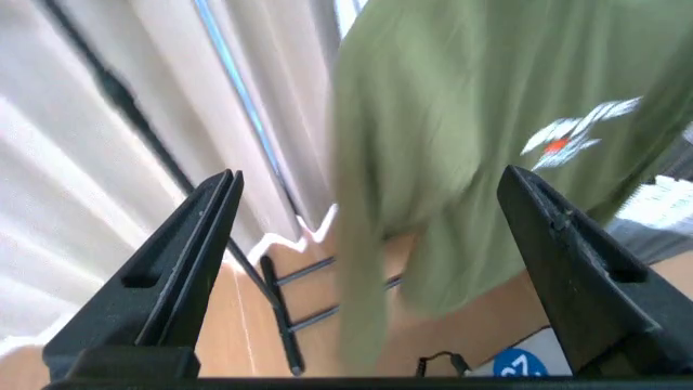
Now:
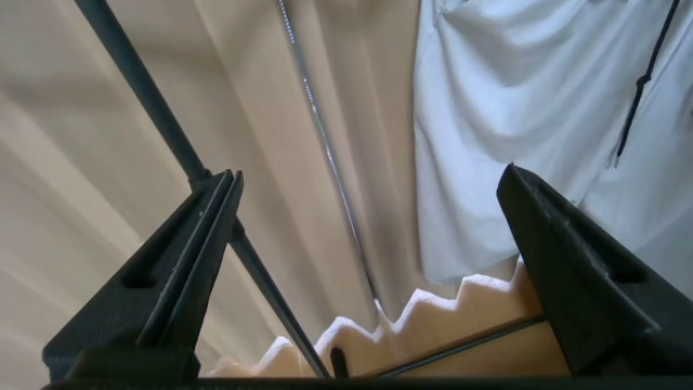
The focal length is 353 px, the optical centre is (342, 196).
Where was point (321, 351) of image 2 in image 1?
[254, 263]
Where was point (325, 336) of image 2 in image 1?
[256, 249]
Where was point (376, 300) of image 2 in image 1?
[298, 216]
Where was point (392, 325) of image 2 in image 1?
[313, 234]
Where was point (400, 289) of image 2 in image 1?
[318, 205]
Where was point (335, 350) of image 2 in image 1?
[264, 258]
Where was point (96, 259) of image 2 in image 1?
[23, 180]
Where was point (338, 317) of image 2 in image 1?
[267, 234]
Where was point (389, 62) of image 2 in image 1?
out of view
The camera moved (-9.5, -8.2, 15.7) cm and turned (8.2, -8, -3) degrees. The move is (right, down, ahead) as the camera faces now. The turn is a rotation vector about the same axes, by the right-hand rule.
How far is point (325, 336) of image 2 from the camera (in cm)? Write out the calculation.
Match in image 1: (256, 249)
Lens distortion: small
Without the rotation = (256, 249) rotated by (-8.2, 8, 3) degrees = (301, 297)
Shift in y = 297 − 336 = -39 px
Pixels from centre = 297 − 196 = 101 px
Depth = (focal length × move down − pixels from centre × move ahead) ÷ shift = (353 × (-8.2) − 101 × 15.7) ÷ (-39) = (-2894.6 − 1585.7) ÷ (-39) = -4480.3 ÷ (-39) = 114.9 cm
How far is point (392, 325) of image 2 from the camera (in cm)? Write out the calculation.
Match in image 1: (313, 234)
Lens distortion: small
Without the rotation = (313, 234) rotated by (-8.2, 8, 3) degrees = (359, 286)
Shift in y = 286 − 325 = -39 px
Pixels from centre = 286 − 196 = 90 px
Depth = (focal length × move down − pixels from centre × move ahead) ÷ shift = (353 × (-8.2) − 90 × 15.7) ÷ (-39) = (-2894.6 − 1413) ÷ (-39) = -4307.6 ÷ (-39) = 110.5 cm
